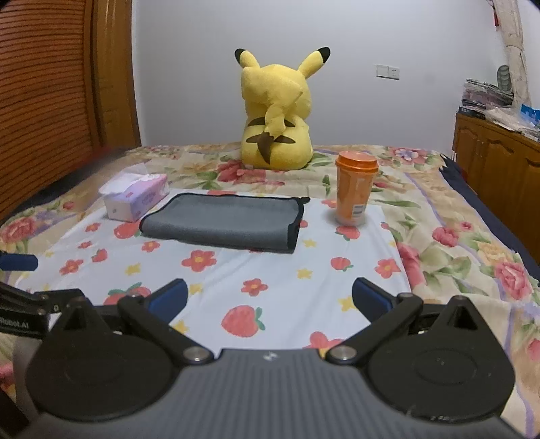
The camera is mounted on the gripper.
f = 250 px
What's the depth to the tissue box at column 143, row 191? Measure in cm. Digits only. 51.2
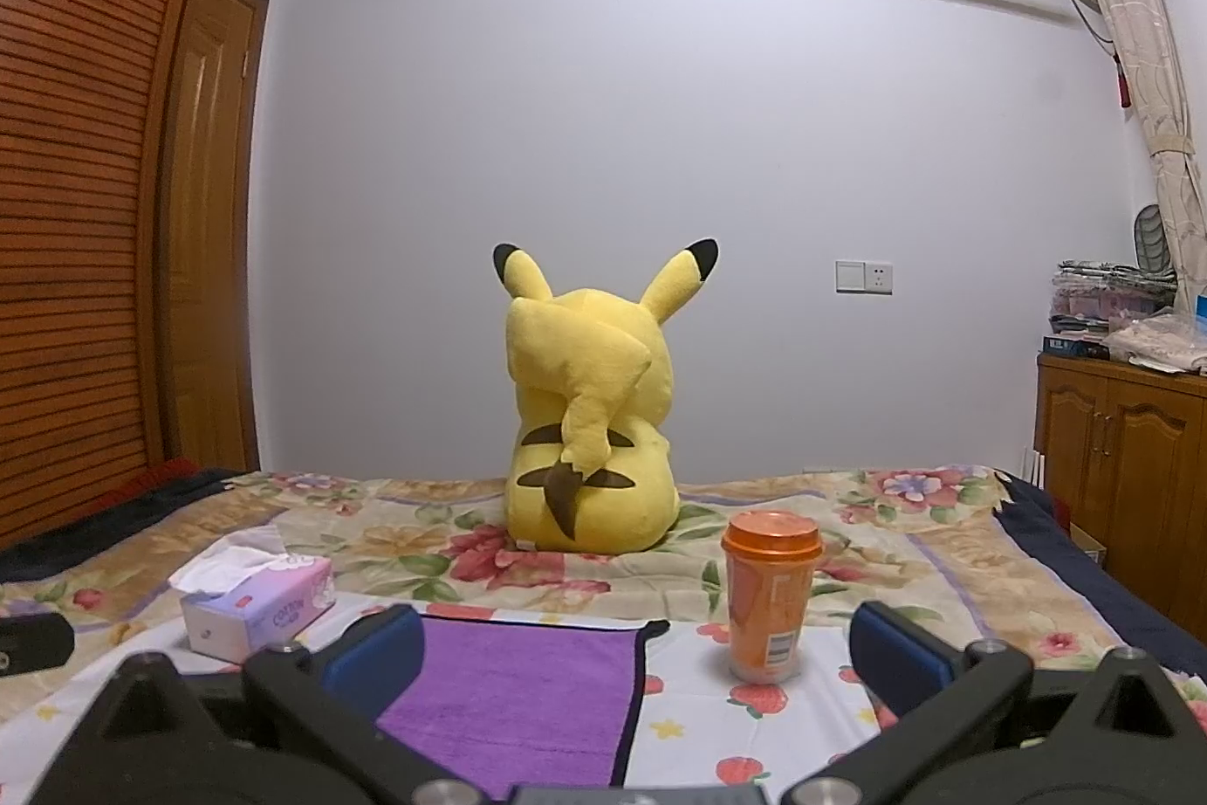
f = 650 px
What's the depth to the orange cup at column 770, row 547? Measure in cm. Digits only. 49.0
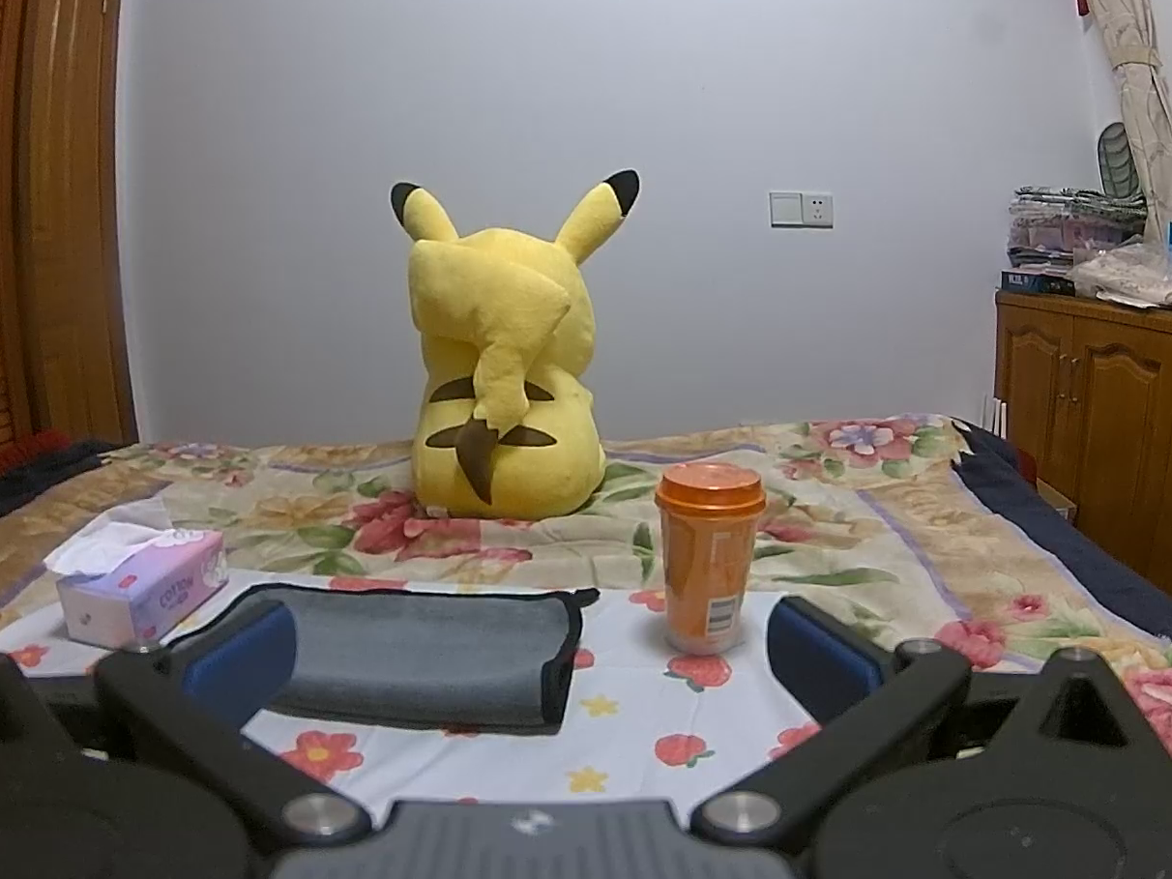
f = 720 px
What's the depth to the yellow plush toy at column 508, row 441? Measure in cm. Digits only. 84.4
